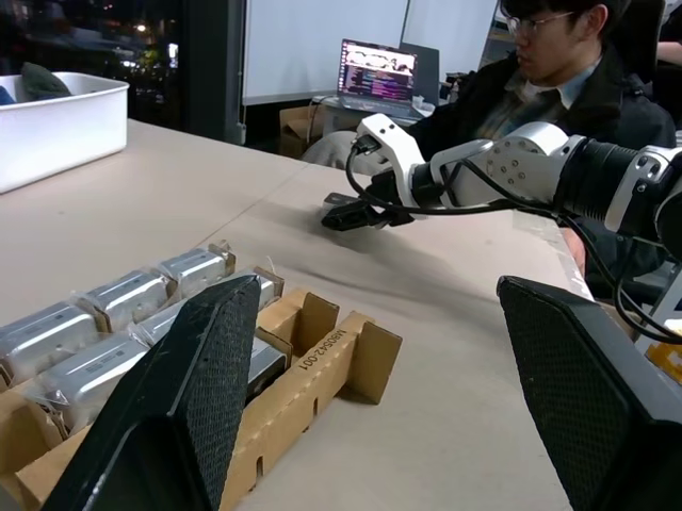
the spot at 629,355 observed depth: 2.5 inches.
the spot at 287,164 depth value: 26.9 inches.
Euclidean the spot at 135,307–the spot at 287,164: 18.7 inches.
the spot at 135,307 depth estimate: 9.6 inches.
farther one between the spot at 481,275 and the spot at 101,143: The spot at 101,143.
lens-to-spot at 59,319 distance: 8.5 inches.
